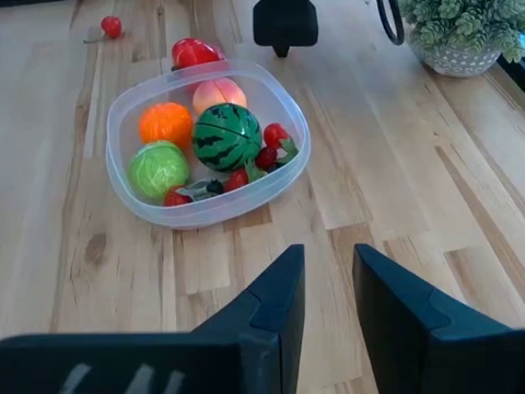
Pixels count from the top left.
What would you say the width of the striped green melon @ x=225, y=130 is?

5.6 centimeters

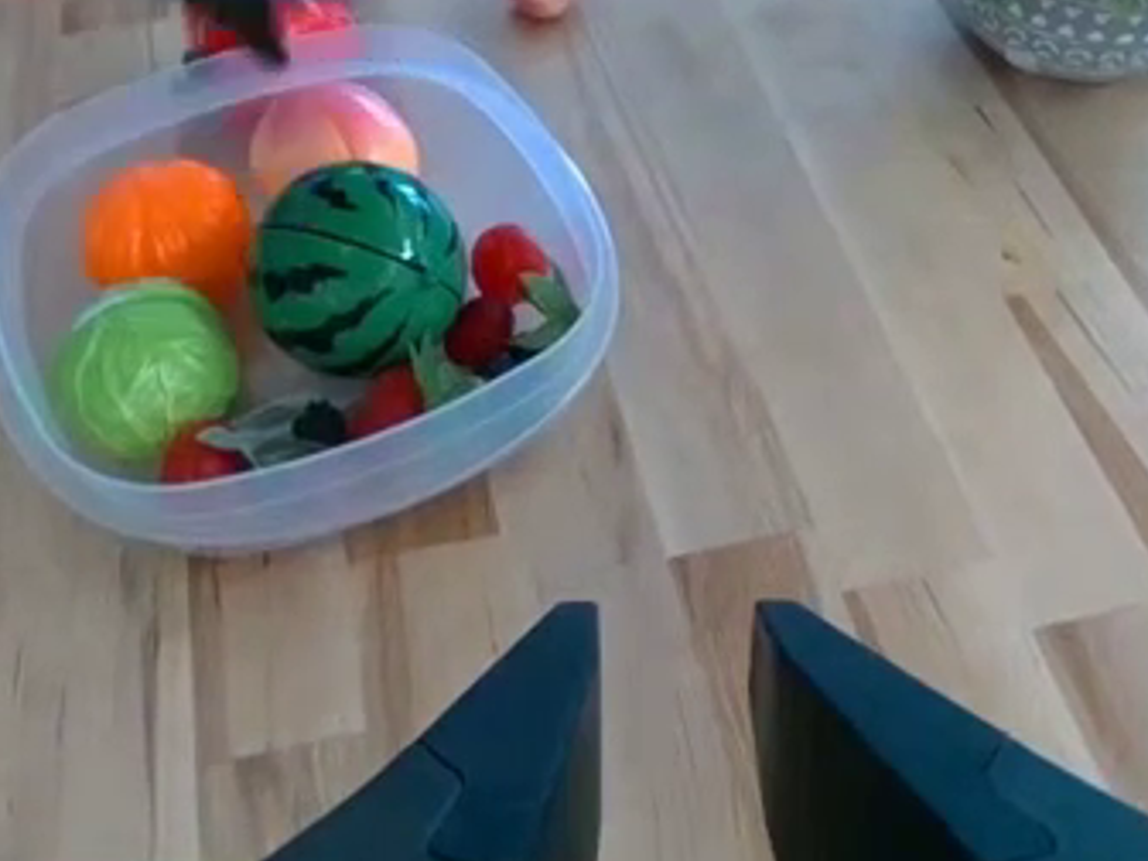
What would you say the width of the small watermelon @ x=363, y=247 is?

5.8 centimeters

